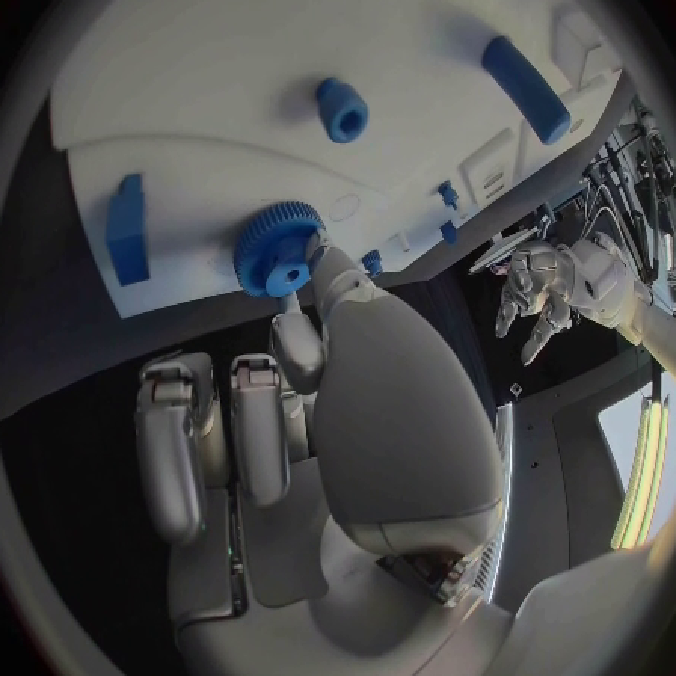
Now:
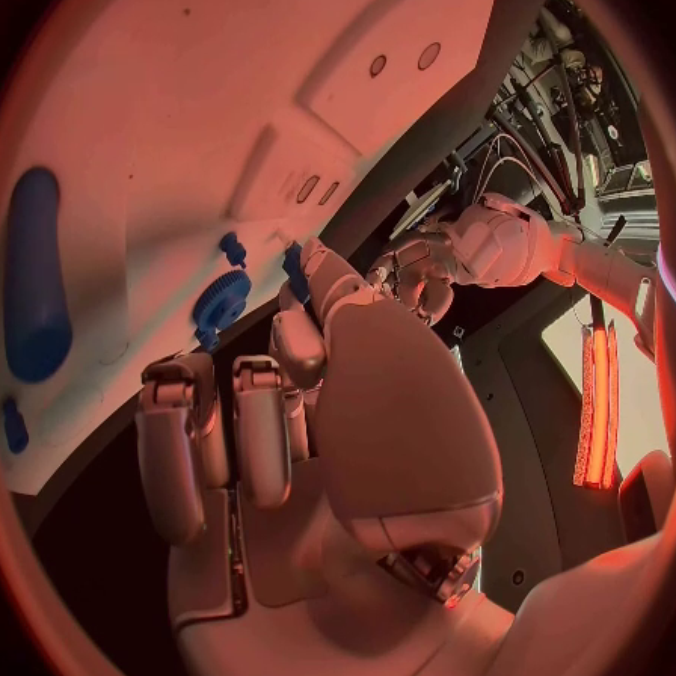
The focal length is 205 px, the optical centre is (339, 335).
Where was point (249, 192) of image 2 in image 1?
[483, 158]
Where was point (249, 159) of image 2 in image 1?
[492, 137]
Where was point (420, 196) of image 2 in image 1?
[505, 237]
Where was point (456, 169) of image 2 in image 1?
[544, 218]
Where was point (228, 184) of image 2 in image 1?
[477, 144]
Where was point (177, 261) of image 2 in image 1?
[427, 171]
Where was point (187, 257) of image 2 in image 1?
[431, 174]
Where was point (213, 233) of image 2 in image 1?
[448, 170]
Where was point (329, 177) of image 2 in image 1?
[503, 178]
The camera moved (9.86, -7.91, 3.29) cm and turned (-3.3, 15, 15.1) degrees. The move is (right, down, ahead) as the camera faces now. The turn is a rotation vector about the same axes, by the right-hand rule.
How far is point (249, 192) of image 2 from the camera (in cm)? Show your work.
In image 1: (483, 158)
Lens distortion: too large to triangulate
Depth by eye: about 9.7 cm
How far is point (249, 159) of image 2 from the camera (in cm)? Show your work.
In image 1: (492, 137)
Lens distortion: too large to triangulate
Depth by eye: about 8.4 cm
